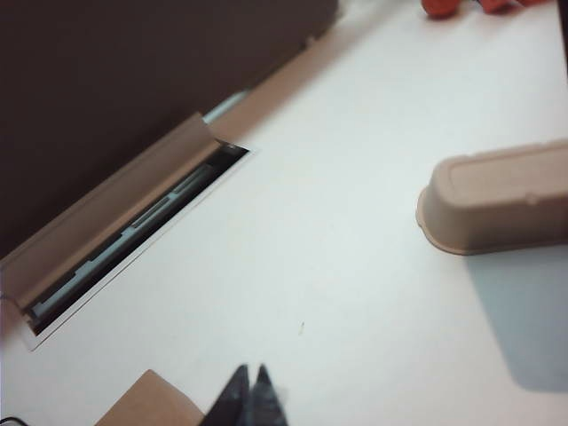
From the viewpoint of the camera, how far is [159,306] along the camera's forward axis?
46.1 cm

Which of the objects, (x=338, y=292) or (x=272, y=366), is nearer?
(x=272, y=366)

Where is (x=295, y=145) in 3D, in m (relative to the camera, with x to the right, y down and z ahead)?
(0.006, -0.103, 0.601)

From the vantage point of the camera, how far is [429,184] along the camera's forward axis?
16.95 inches

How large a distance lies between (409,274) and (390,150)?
19.9cm

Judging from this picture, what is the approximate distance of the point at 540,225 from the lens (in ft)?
1.237

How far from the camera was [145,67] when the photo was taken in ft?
1.890

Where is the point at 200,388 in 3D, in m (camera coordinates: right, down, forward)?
(-0.086, 0.163, 0.379)

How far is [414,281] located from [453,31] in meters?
0.517

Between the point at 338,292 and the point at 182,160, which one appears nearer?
the point at 338,292

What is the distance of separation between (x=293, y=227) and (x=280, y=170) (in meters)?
0.114

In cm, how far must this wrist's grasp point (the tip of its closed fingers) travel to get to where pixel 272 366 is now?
29.8

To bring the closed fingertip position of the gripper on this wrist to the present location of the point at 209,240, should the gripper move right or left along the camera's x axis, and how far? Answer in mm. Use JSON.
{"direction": "left", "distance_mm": 96}

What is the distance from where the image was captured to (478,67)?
0.610 m

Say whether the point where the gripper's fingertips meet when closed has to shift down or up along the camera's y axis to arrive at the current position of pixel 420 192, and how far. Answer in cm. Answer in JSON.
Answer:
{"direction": "up", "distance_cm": 6.4}

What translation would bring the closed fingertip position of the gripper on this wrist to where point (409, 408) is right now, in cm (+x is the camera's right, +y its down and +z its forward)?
(10.2, 11.5, 22.4)

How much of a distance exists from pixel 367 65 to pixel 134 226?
469 mm

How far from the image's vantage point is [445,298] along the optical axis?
372 mm

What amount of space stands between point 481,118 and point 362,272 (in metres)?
0.278

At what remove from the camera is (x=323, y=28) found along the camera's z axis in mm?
819

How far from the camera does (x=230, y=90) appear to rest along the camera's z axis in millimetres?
703

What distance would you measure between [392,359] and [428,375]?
0.100 feet

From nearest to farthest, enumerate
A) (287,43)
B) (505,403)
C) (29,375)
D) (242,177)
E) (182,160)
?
(505,403) < (29,375) < (242,177) < (182,160) < (287,43)

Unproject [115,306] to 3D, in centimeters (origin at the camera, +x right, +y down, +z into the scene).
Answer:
(-20.8, 11.0, 48.0)

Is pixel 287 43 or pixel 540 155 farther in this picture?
pixel 287 43

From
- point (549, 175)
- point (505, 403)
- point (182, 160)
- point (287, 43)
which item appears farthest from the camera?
point (287, 43)

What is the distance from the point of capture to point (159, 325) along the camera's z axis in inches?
17.45
